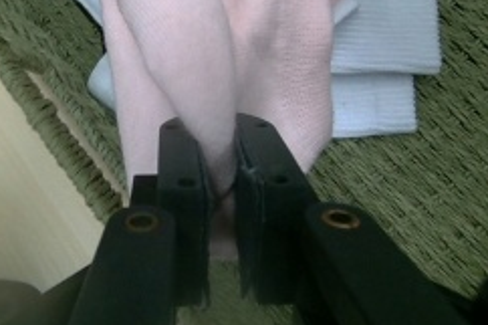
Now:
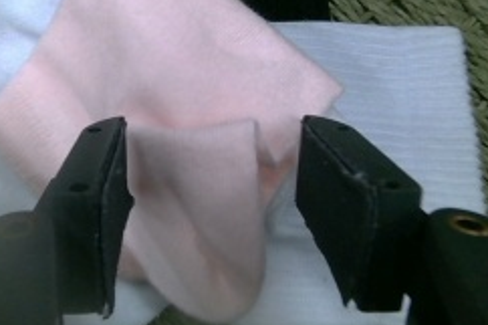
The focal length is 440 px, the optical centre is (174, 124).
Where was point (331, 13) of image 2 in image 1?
out of view
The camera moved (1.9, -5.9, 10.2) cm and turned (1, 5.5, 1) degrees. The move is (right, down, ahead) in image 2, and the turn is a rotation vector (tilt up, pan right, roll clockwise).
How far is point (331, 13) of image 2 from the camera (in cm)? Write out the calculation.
Same point in image 1: out of view, so can't triangulate
Depth by eye ≈ 15.6 cm
